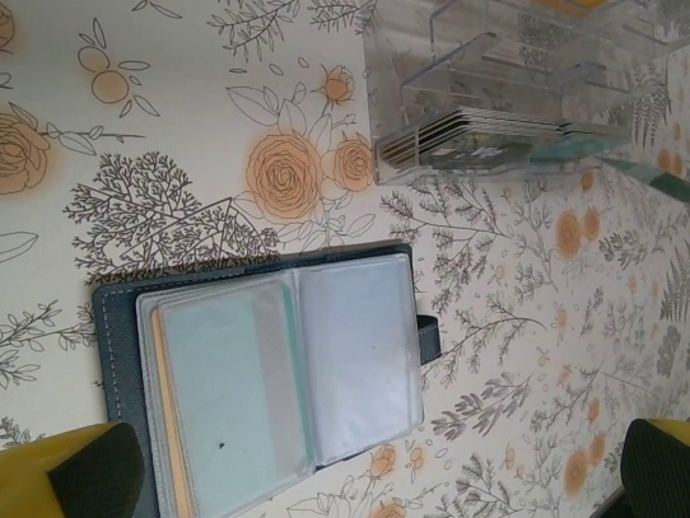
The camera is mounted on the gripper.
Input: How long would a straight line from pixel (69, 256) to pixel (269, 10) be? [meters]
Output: 0.133 m
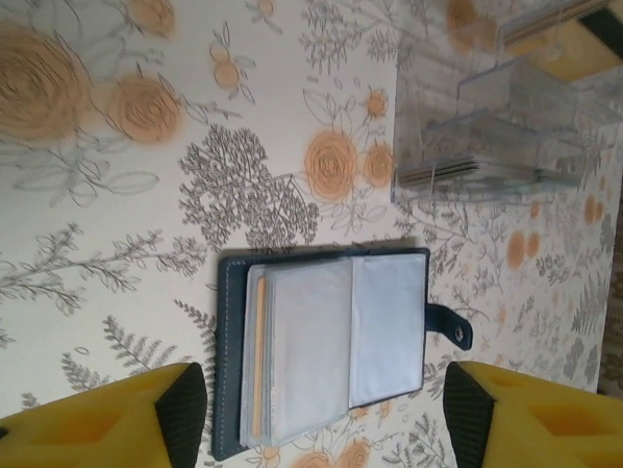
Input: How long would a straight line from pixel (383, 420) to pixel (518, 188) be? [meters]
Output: 0.205 m
